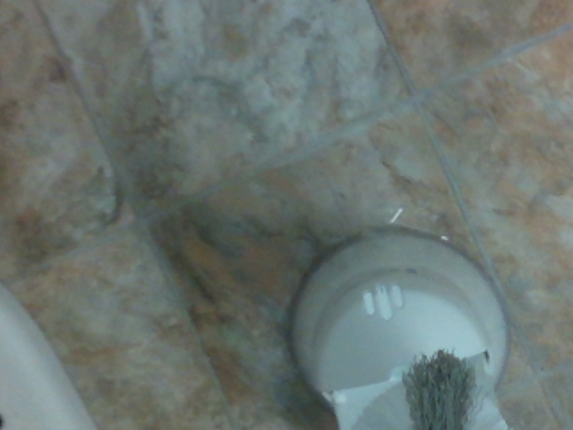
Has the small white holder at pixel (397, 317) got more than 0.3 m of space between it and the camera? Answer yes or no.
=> Yes.
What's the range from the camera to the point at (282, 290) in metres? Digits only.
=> 0.708
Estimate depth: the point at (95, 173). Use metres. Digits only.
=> 0.717
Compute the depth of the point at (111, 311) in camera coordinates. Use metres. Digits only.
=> 0.717
